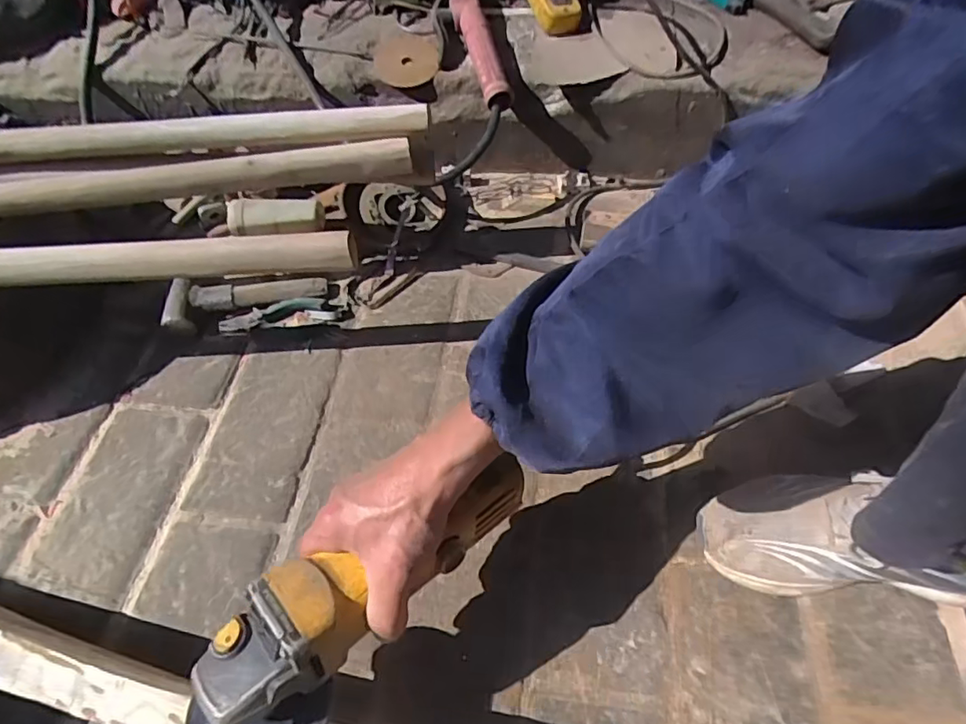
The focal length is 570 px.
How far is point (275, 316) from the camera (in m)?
0.71
